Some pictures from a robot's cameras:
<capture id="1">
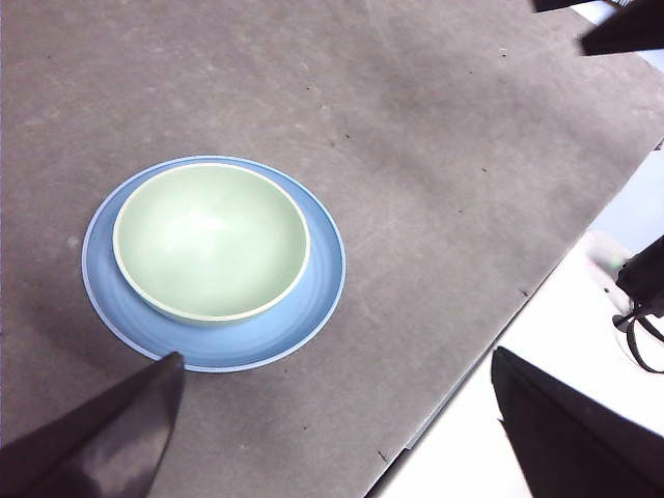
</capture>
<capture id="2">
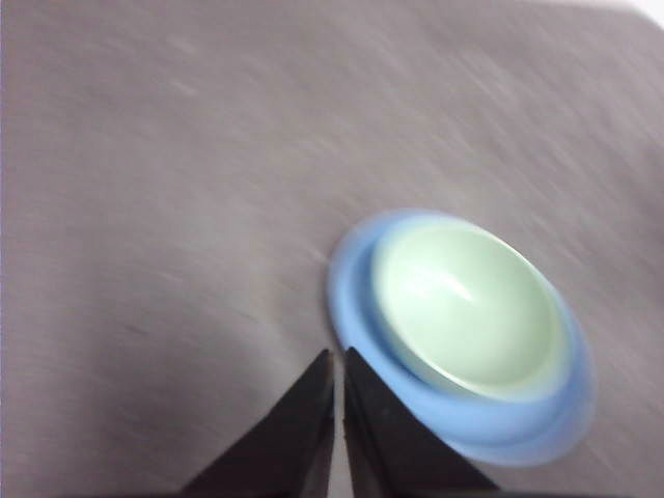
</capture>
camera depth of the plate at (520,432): 33 cm
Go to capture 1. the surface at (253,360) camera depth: 35 cm
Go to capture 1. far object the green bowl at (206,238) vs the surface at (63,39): the surface at (63,39)
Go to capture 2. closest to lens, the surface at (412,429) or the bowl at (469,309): the surface at (412,429)
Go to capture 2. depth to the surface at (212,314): 34 cm
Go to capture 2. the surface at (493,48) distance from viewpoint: 72 cm
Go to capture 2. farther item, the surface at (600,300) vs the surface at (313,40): the surface at (313,40)
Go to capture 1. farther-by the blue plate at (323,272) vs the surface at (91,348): 7 cm
